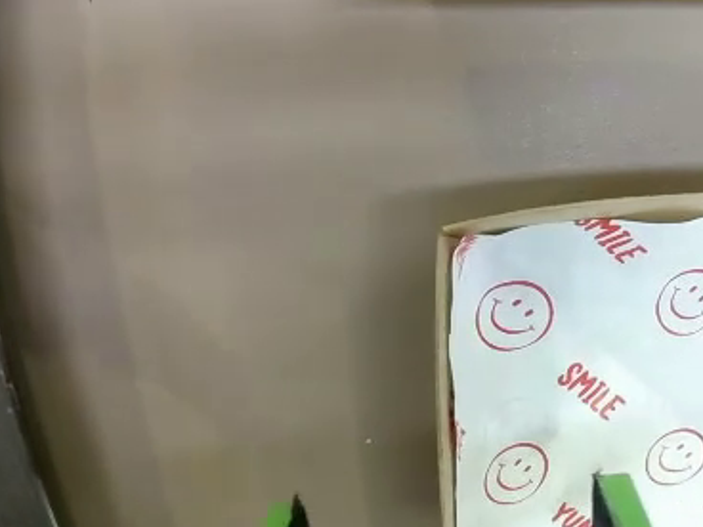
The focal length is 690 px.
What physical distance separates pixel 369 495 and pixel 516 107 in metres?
0.11

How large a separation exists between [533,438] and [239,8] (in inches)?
5.00

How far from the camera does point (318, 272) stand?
0.540 feet

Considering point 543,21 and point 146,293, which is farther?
point 146,293

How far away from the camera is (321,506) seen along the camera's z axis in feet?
0.59

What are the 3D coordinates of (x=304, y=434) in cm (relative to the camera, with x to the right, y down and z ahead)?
(-1.3, 4.4, 17.5)

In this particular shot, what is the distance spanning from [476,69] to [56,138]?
0.10 m

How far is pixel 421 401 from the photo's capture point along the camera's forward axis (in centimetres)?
17.1

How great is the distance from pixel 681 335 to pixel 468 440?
0.198 ft

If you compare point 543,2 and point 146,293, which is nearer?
point 543,2

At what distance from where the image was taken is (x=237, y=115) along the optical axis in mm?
157

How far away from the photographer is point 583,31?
5.75 inches

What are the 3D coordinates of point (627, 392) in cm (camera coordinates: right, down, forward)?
(7.0, 3.3, 16.5)

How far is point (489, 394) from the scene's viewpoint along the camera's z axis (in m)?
0.16

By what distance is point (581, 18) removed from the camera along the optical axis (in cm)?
14.5

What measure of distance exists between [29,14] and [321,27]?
0.247ft

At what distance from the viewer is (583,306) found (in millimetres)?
158

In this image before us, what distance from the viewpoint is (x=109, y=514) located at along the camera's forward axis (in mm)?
187

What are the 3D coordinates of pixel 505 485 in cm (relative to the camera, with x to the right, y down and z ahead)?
(4.0, 5.9, 17.4)
